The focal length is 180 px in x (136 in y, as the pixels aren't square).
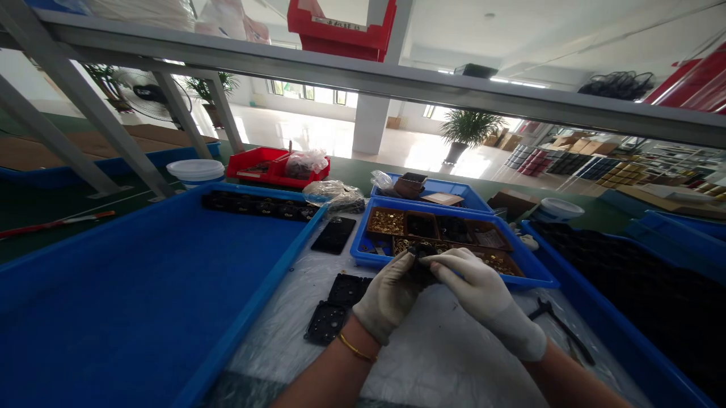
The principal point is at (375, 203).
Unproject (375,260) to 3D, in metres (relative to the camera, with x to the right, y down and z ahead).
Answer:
(0.000, 0.153, 0.362)

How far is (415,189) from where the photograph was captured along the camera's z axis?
0.69m

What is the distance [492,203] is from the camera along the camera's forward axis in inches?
31.33

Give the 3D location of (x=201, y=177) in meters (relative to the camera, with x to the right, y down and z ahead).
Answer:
(-0.539, -0.109, 0.550)

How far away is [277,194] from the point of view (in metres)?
0.54

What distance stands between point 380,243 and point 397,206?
0.17 m

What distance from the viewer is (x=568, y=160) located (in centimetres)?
548.7

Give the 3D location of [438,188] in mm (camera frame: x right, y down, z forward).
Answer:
(287, -95, 816)

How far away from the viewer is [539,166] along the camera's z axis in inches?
187.60

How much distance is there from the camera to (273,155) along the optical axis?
2.849 feet

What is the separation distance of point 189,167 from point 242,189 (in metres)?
0.18

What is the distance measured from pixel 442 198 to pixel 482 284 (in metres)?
0.52

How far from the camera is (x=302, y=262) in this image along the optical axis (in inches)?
15.61

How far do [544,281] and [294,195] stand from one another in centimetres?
67.4

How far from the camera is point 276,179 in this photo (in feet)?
2.12

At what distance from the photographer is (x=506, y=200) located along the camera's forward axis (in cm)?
76.4

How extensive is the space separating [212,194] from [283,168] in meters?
0.25
